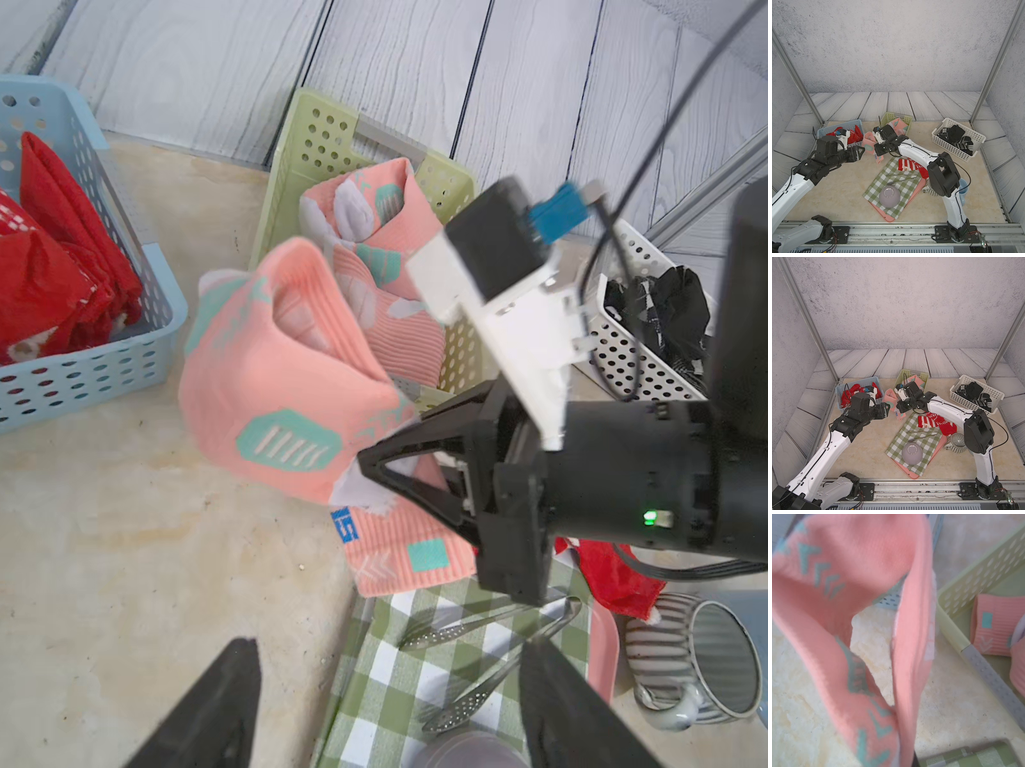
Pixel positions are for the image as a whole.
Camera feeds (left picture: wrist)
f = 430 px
Q1. Which way must you shift to be aligned with the salmon-pink sock @ (x=281, y=372): left or right?
A1. Left.

Q2. how much further does the gripper need to advance to be level with the salmon-pink sock @ (x=281, y=372)
I need it in cm.
A2. 10.4 centimeters.

